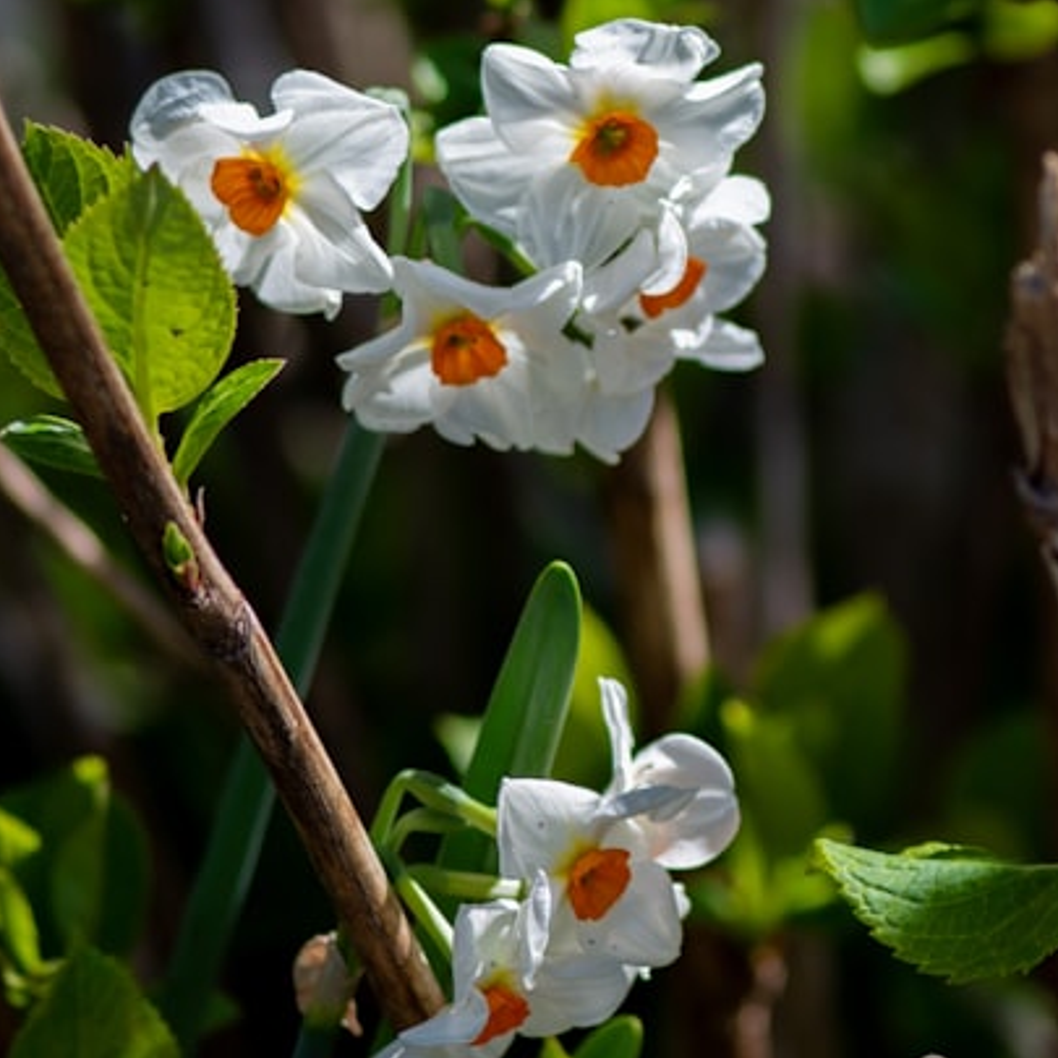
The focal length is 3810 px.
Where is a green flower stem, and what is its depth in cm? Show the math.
Pixel: (246, 769)
Endpoints: (173, 1035), (367, 429)
Apparent size = sqrt((367 - 173)**2 + (1035 - 429)**2) = 636 px
Physical size ~ 8.9 cm
Depth = focal length * physical size / apparent size = 3810 * 8.9 / 636 = 53.3 cm
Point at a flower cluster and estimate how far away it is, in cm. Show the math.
Pixel: (536, 194)
Endpoints: (139, 163), (766, 257)
Apparent size = sqrt((766 - 139)**2 + (257 - 163)**2) = 634 px
Physical size ~ 8.0 cm
Depth = focal length * physical size / apparent size = 3810 * 8.0 / 634 = 48.1 cm
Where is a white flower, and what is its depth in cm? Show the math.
Pixel: (596, 137)
Endpoints: (455, 192), (758, 74)
Apparent size = sqrt((758 - 455)**2 + (192 - 74)**2) = 325 px
Physical size ~ 4.1 cm
Depth = focal length * physical size / apparent size = 3810 * 4.1 / 325 = 48.1 cm
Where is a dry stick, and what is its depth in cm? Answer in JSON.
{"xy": [108, 398], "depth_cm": 44.3}
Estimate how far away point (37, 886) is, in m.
0.54
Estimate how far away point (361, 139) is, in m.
0.48
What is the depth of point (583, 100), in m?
0.48
